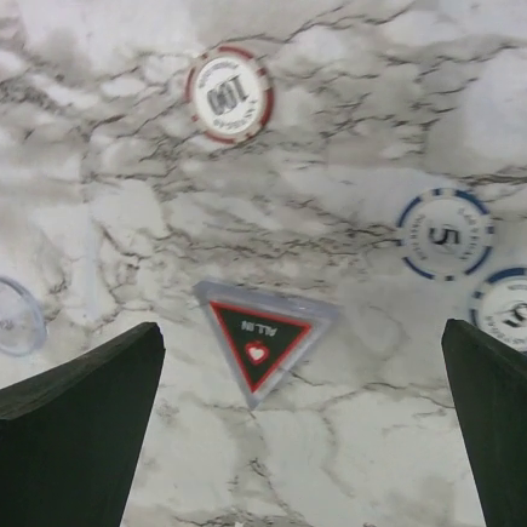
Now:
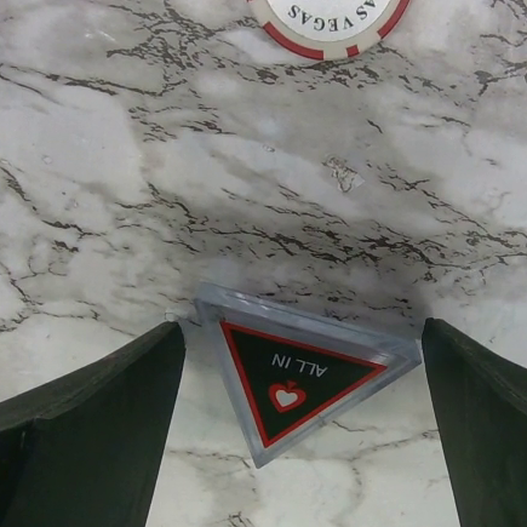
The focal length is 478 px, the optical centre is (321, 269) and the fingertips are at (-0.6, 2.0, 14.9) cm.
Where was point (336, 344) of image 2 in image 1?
[278, 311]
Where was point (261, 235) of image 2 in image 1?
[228, 247]
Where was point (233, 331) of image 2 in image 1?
[217, 307]
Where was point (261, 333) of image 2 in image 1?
[232, 307]
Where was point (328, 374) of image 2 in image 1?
[278, 334]
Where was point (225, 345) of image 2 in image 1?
[216, 319]
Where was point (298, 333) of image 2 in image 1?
[254, 305]
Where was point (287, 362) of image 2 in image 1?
[252, 327]
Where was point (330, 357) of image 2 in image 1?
[276, 320]
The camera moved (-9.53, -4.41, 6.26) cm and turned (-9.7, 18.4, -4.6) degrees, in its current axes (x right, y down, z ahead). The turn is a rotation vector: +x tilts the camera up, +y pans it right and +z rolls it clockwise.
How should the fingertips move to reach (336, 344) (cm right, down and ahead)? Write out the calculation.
In image 1: (278, 311)
Lens distortion: small
Corrected for the turn = (278, 311) rotated by (9.7, -18.4, 4.6) degrees = (112, 219)
Shift in x = 112 - 336 = -224 px
Pixels from centre = 112 - 321 = -209 px
Depth = (focal length × move right - pixels from centre × move ahead) / shift = (478 × (-9.53) - (-209) × 6.26) / (-224) = (-4555.34 - (-1308.34)) / (-224) = -3247 / (-224) = 14.5 cm
Right of the camera = (x - centre x) × depth / focal length = (336 - 321) × 14.5 / 478 = 0.5 cm
Down from the camera = (y - centre y) × depth / focal length = (344 - 269) × 14.5 / 478 = 2.3 cm
Offset = (right, down, depth) - fingertips = (0.5, 2.3, 14.5) - (-0.6, 2.0, 14.9) = (1.1, 0.3, -0.4) cm
Would closing now pinch that exact spot? yes
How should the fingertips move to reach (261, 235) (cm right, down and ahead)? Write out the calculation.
In image 1: (228, 247)
Lens distortion: small
Corrected for the turn = (228, 247) rotated by (9.7, -18.4, 4.6) degrees = (52, 140)
Shift in x = 52 - 261 = -209 px
Pixels from centre = 52 - 321 = -269 px
Depth = (focal length × move right - pixels from centre × move ahead) / shift = (478 × (-9.53) - (-269) × 6.26) / (-209) = (-4555.34 - (-1683.94)) / (-209) = -2871.4 / (-209) = 13.7 cm
Right of the camera = (x - centre x) × depth / focal length = (261 - 321) × 13.7 / 478 = -1.7 cm
Down from the camera = (y - centre y) × depth / focal length = (235 - 269) × 13.7 / 478 = -1.0 cm
Offset = (right, down, depth) - fingertips = (-1.7, -1.0, 13.7) - (-0.6, 2.0, 14.9) = (-1.1, -3.0, -1.2) cm
Would closing now pinch that exact spot? no
